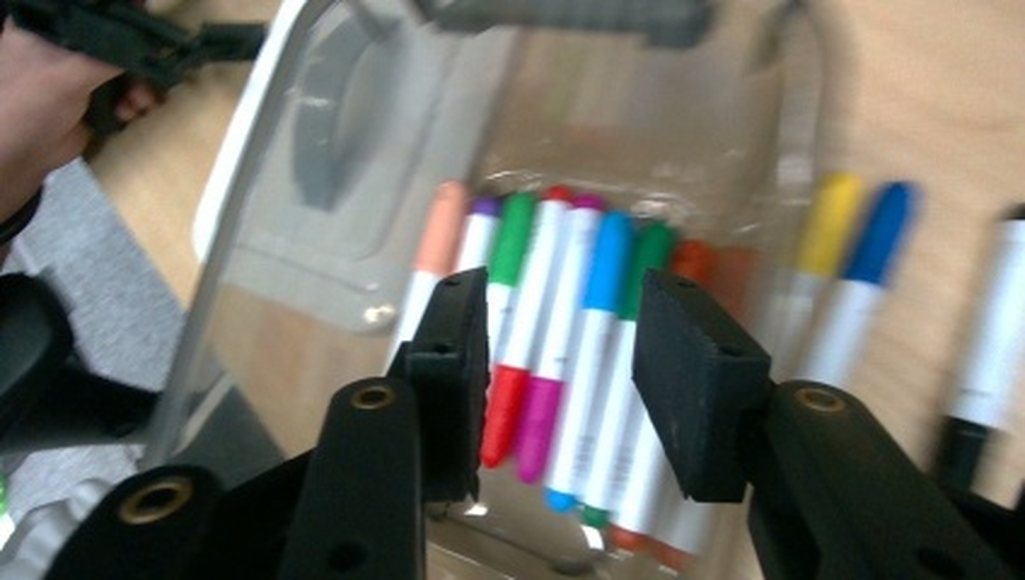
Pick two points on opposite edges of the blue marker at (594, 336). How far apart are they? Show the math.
Real size ≈ 13.5 cm
Endpoints: (559, 511), (620, 213)
Apparent size = √((620 − 559)² + (511 − 213)²) = 304 px
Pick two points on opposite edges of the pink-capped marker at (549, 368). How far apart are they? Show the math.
Real size ≈ 13.6 cm
Endpoints: (525, 479), (588, 194)
Apparent size = √((588 − 525)² + (479 − 194)²) = 292 px
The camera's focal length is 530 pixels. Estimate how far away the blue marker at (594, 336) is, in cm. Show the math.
Distance = focal length × real size ÷ apparent size = 530 × 13.5 ÷ 304 = 23.5 cm
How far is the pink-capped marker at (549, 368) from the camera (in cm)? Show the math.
Distance = focal length × real size ÷ apparent size = 530 × 13.6 ÷ 292 = 24.7 cm
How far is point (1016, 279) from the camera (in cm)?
19.8
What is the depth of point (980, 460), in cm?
19.3
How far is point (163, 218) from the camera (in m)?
0.352
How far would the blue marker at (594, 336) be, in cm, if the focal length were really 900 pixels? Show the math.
Distance = focal length × real size ÷ apparent size = 900 × 13.5 ÷ 304 = 40.0 cm
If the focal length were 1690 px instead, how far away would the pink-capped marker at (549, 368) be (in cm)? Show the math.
Distance = focal length × real size ÷ apparent size = 1690 × 13.6 ÷ 292 = 78.7 cm
